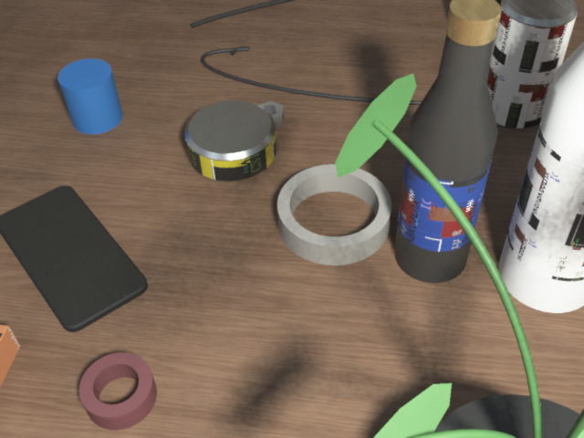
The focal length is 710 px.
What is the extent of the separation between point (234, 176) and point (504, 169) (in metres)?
0.25

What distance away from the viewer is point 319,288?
0.57 m

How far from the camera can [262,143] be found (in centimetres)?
64.4

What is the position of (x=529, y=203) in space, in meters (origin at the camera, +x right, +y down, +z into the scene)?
(0.167, -0.011, 0.501)

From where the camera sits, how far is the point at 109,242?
603 mm

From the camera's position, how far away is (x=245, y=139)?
0.65 meters

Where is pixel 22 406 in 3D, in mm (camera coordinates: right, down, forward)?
(-193, 135, 510)

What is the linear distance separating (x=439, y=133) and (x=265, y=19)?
437mm

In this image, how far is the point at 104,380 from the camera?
0.52 meters

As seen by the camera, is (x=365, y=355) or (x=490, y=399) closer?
(x=490, y=399)

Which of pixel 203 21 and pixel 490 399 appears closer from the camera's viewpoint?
pixel 490 399

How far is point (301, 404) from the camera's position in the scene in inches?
19.88

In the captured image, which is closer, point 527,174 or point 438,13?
point 527,174

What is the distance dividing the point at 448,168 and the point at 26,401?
13.46 inches

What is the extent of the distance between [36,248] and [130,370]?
156mm

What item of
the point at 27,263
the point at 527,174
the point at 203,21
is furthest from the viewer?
the point at 203,21

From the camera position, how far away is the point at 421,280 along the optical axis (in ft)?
1.89

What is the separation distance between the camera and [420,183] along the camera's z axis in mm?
505

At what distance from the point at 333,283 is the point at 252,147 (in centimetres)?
14.9

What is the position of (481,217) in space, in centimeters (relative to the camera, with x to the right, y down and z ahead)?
(16.6, -0.1, 62.1)

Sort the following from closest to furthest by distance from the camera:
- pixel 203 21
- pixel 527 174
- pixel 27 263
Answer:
pixel 527 174
pixel 27 263
pixel 203 21

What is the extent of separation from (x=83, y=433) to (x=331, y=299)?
8.22 inches

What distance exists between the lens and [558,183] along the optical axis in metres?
0.47
